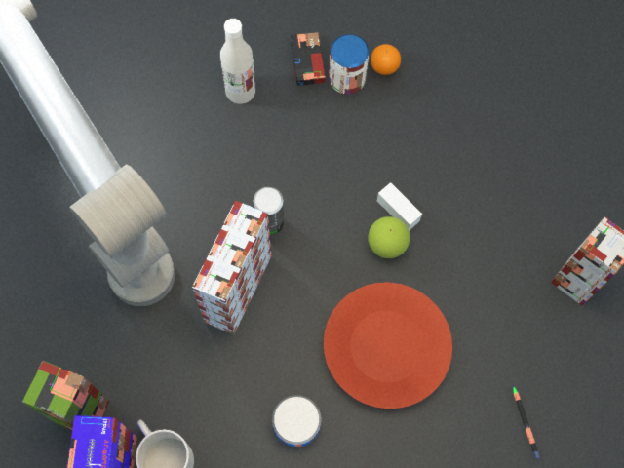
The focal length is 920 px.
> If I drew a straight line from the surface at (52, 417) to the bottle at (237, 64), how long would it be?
2 feet
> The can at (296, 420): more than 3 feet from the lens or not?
yes
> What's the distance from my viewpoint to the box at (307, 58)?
6 feet
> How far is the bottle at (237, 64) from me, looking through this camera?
6 feet
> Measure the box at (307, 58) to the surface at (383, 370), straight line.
2 feet
